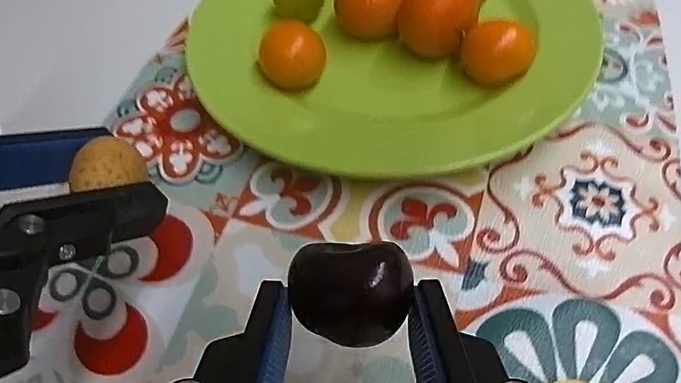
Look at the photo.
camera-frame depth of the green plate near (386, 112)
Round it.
24 cm, roughly.
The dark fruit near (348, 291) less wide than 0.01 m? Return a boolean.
false
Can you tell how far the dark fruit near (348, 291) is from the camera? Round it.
Maybe 11 cm.
